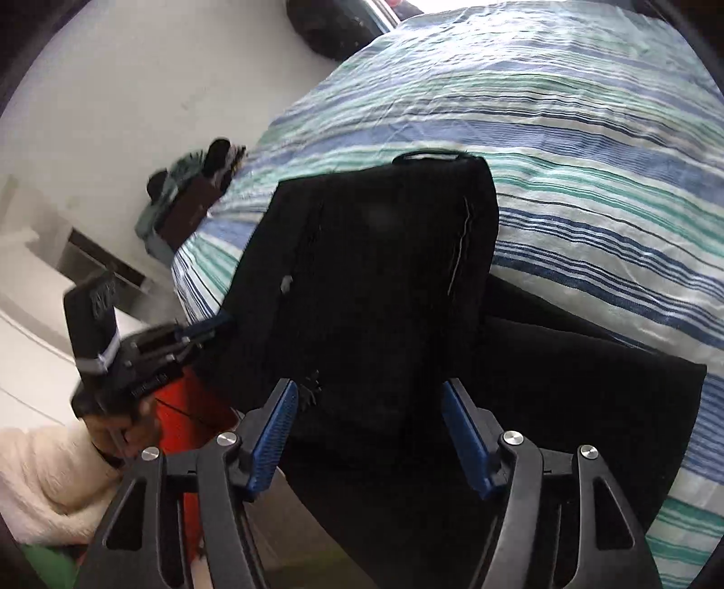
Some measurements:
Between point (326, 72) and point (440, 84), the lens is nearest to point (440, 84).
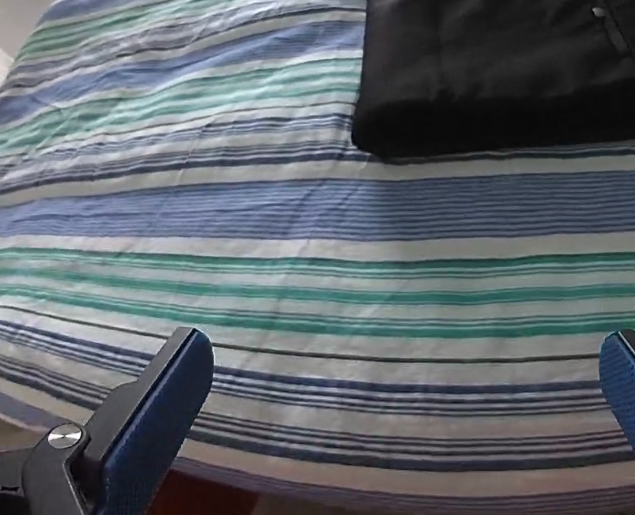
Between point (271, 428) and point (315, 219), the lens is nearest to point (271, 428).
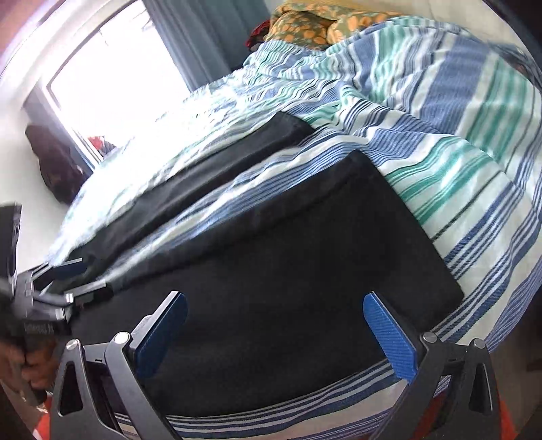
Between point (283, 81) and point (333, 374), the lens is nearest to point (333, 374).
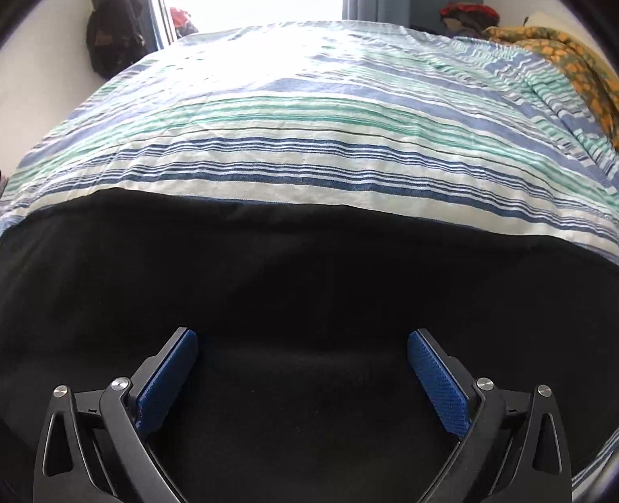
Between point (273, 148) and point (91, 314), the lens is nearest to point (91, 314).
